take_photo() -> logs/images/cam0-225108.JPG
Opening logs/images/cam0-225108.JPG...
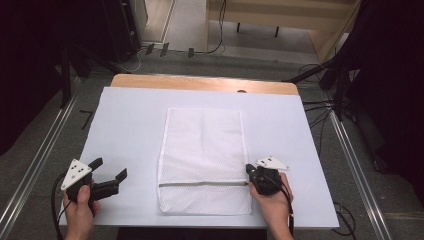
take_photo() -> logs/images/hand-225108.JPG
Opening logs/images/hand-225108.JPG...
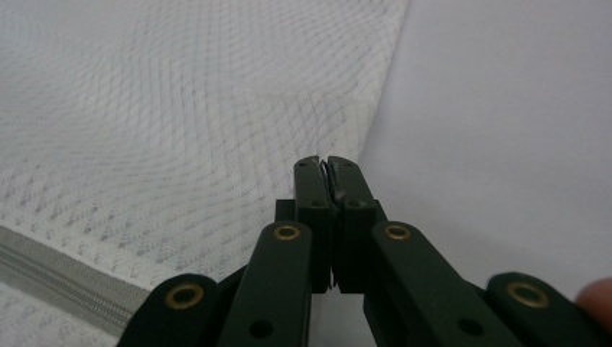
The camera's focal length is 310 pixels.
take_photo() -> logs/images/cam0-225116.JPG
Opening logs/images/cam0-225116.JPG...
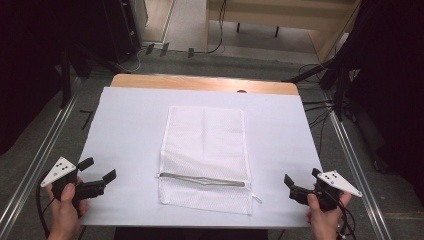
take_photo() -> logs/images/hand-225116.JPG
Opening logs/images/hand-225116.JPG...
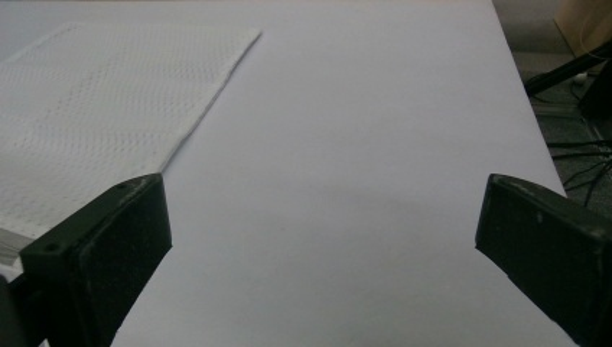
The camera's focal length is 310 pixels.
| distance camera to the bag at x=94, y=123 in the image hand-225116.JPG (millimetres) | 264 |
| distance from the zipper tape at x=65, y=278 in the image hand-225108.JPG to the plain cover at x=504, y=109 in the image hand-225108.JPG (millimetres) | 185 |
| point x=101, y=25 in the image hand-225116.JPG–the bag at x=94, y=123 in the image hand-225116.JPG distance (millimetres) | 244 |
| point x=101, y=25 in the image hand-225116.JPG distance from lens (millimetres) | 422 |
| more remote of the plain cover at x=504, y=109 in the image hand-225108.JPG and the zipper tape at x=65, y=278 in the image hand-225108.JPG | plain cover |
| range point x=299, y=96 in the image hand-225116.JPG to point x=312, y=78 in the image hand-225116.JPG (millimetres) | 27 |
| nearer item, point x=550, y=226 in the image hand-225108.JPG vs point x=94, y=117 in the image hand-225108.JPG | point x=550, y=226 in the image hand-225108.JPG |
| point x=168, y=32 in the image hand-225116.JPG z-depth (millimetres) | 376 |
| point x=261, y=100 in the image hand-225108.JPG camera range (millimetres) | 147 |
